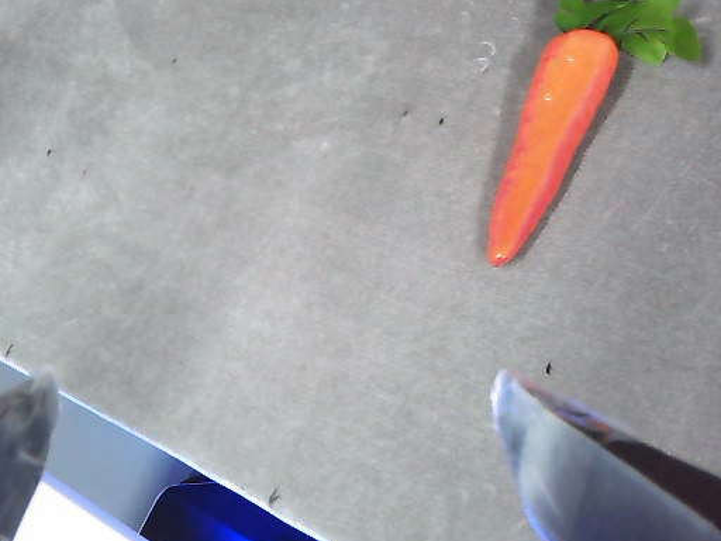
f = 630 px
What's the vertical misalignment between the gripper heading and the carrot seen at column 578, row 64, seen in the wrist cam?
[1] 5.0cm up [2] 5.0cm down
-> 1
What direction, left or right, puts the gripper in line with the carrot seen at column 578, row 64?
[1] left [2] right
-> 2
For this image, determine the depth of the carrot seen at column 578, row 64.
[1] 96.6cm [2] 161.9cm [3] 34.4cm [4] 57.7cm
-> 3
